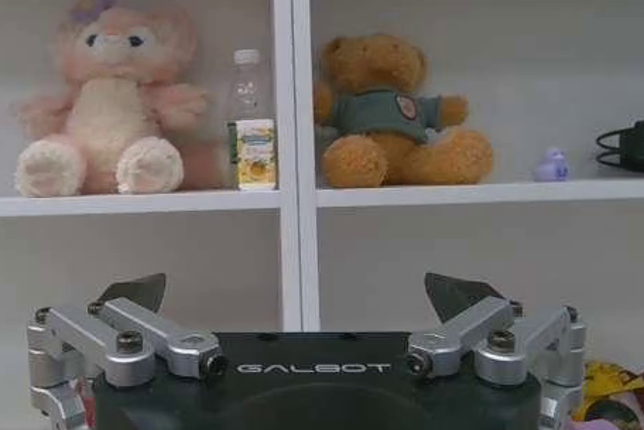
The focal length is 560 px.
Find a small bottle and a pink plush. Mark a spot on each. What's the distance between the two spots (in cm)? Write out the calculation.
Small bottle: pixel (252, 126), depth ≈ 62.4 cm
Pink plush: pixel (100, 142), depth ≈ 67.3 cm
Offset across the image ≈ 18.6 cm
Depth offset = 67.3 - 62.4 = 4.9 cm
Total distance = √(offset across the image² + depth offset²) = √(18.6² + 4.9²) = 19.2 cm
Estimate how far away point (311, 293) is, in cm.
58.8
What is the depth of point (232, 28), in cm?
83.1
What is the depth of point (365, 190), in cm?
59.4
